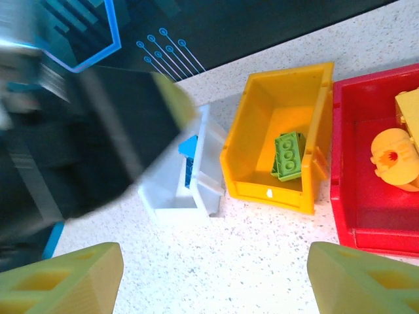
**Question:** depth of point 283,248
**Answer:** 32.3 cm.

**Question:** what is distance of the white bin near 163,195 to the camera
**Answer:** 44.9 cm.

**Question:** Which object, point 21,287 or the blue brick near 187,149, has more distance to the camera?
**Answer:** The blue brick near 187,149.

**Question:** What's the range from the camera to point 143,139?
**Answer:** 12.4 cm.

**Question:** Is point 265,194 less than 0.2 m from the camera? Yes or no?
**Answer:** No.

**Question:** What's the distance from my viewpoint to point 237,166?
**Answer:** 36.2 cm.

